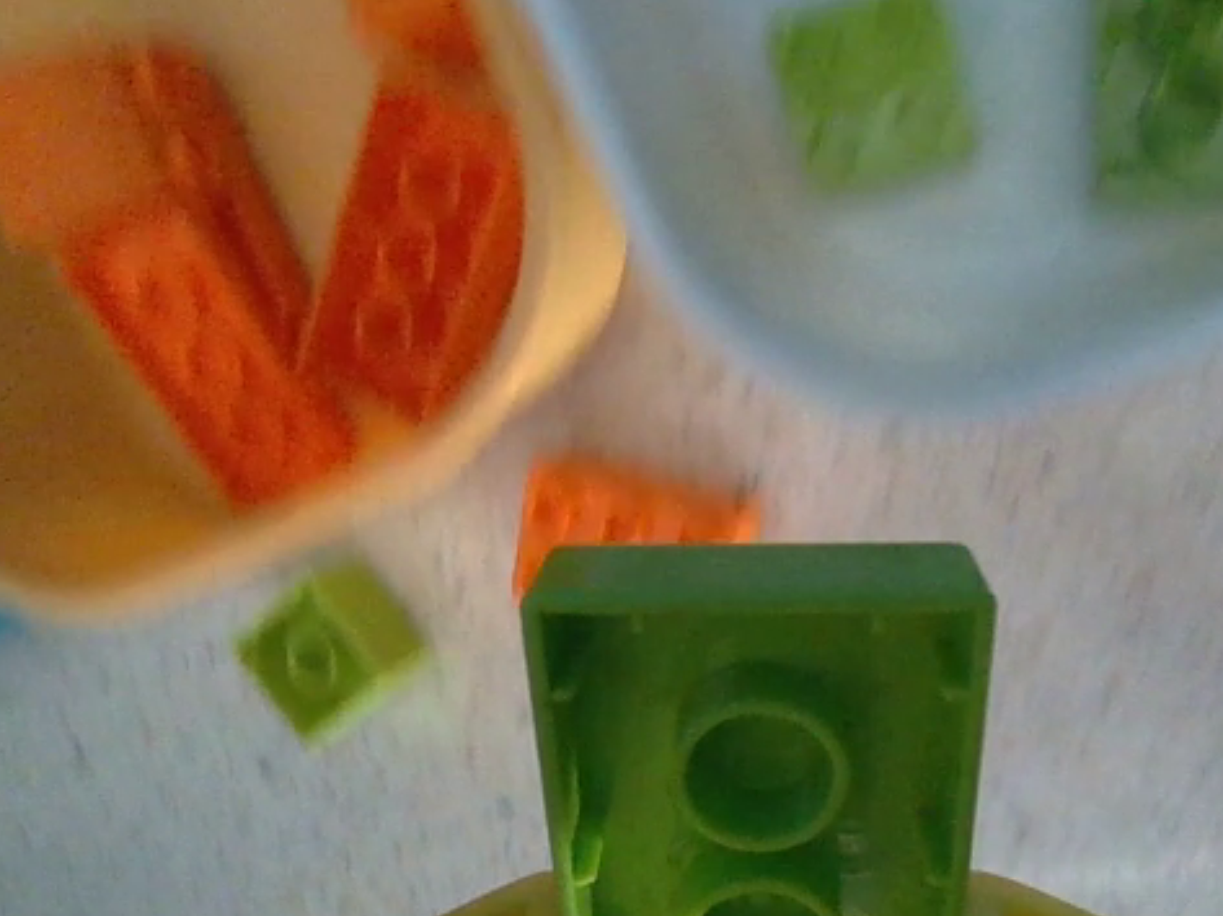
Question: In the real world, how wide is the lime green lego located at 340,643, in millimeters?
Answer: About 37 mm

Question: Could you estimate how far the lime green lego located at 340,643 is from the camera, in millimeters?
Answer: About 236 mm

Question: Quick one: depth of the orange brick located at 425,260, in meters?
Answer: About 0.204 m

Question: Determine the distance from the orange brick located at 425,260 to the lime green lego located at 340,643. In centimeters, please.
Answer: About 9.1 cm

